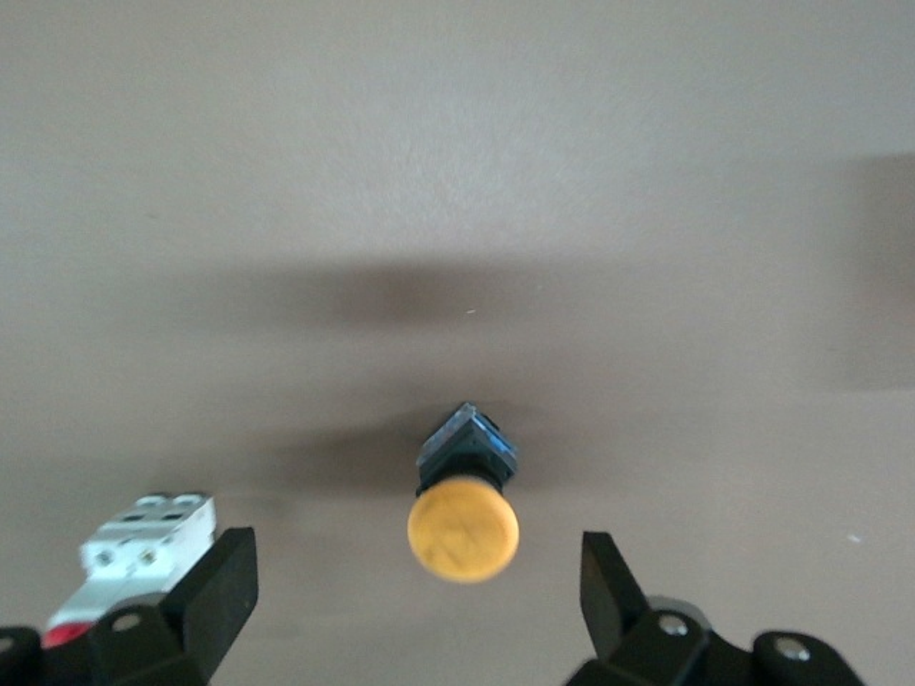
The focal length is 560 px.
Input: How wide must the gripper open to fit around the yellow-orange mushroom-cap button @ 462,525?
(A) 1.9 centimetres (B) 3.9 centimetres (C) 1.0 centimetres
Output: B
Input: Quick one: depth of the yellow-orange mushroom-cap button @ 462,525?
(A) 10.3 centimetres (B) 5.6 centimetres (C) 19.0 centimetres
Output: C
